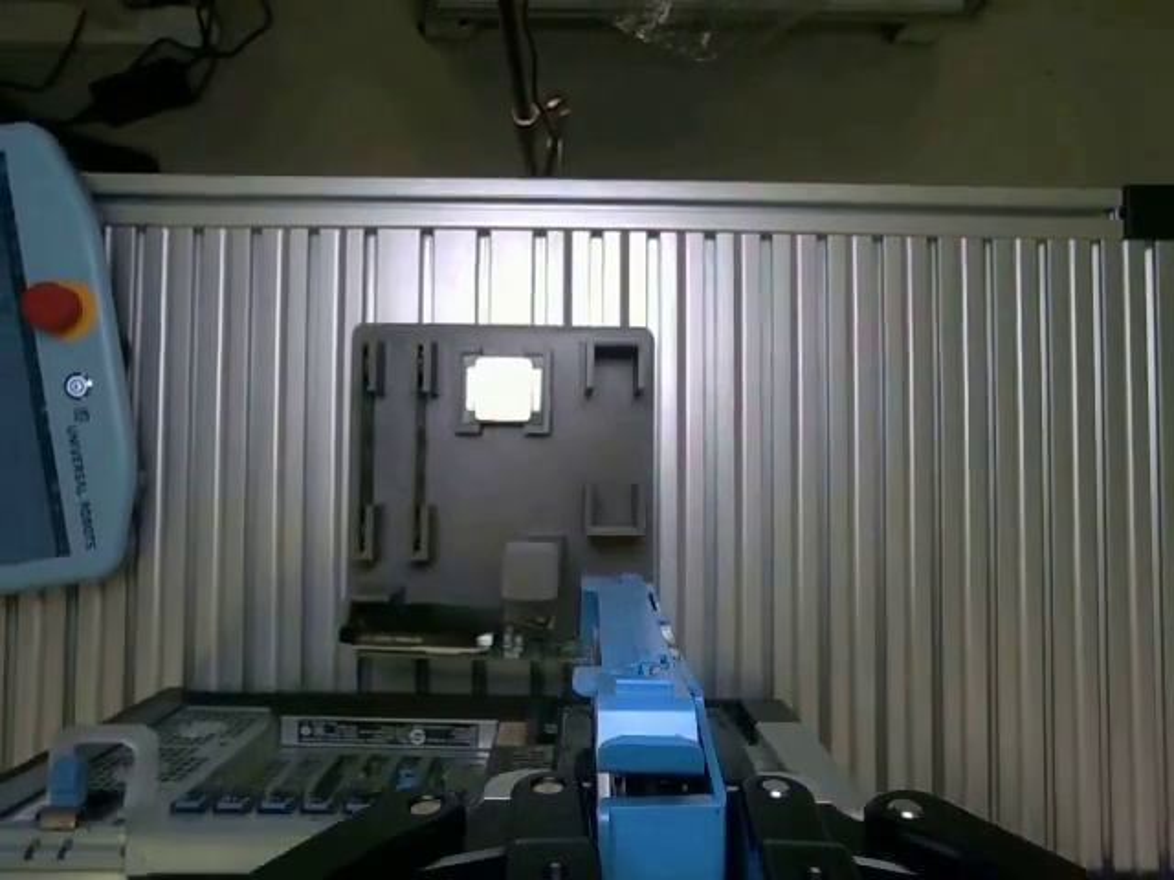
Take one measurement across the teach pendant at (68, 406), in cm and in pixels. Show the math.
True size ≈ 27.1 cm
Edges: (68, 162), (68, 583)
Size in the image = 583 − 162 = 421 px
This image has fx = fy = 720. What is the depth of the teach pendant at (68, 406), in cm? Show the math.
Distance from the camera = focal length × true size / size in the image = 720 × 27.1 / 421 = 46.3 cm
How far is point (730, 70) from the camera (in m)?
1.36
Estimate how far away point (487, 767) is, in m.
0.42
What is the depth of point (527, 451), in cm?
48.9
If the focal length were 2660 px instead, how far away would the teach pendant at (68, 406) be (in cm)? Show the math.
Distance from the camera = focal length × true size / size in the image = 2660 × 27.1 / 421 = 171.2 cm
